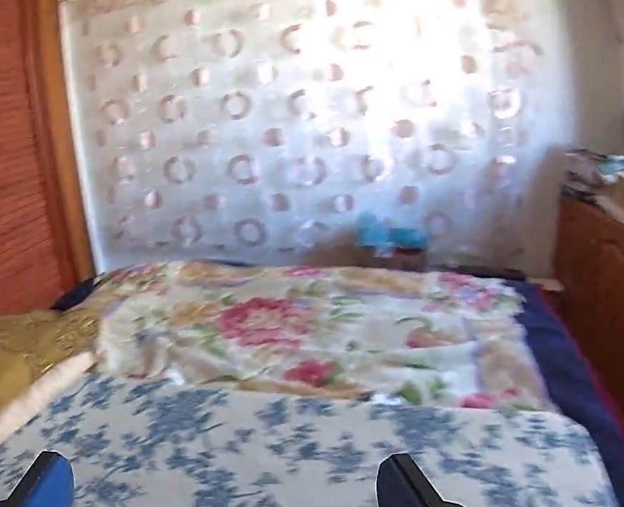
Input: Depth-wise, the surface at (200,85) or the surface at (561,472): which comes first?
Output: The surface at (561,472).
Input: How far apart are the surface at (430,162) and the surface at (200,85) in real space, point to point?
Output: 1.11 meters.
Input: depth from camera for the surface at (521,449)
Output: 0.37 meters.
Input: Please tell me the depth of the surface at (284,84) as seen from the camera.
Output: 1.94 meters.
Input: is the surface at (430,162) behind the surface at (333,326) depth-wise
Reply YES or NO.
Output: YES.
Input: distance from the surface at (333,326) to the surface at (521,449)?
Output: 0.73 meters.
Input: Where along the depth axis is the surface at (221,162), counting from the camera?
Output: 2.06 meters.
